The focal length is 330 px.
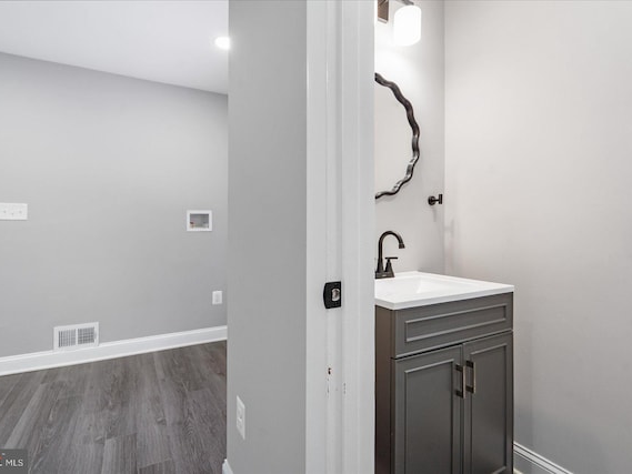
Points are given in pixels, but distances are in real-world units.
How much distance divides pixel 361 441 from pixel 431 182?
147 cm

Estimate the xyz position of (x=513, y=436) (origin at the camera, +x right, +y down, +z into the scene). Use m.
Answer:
(0.92, 0.93, 1.58)

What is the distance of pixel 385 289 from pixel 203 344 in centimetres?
230

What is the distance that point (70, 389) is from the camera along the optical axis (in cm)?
224

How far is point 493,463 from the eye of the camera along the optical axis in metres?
1.40

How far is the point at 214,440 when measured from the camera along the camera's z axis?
5.68ft

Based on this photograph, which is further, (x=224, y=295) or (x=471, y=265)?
(x=224, y=295)

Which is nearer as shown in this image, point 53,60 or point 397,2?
point 397,2

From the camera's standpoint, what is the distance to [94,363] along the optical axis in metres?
2.67

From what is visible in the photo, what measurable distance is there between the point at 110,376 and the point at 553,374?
9.11ft

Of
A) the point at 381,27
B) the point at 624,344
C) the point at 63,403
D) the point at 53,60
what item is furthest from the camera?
the point at 53,60

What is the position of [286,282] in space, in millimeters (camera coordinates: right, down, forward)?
(-77, 115, 843)

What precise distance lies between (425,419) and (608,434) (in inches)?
30.9

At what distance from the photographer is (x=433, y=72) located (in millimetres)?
1901

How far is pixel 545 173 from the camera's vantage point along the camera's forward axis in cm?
153

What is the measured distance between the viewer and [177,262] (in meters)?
3.09

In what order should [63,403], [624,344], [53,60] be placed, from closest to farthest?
[624,344]
[63,403]
[53,60]

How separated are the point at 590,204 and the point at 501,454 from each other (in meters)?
1.10

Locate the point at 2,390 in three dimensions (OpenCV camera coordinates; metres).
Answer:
(-2.12, 1.03, 2.19)

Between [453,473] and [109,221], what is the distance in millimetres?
2923

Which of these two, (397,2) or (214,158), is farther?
(214,158)

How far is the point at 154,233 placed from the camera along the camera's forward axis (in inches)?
117

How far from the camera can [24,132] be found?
247cm
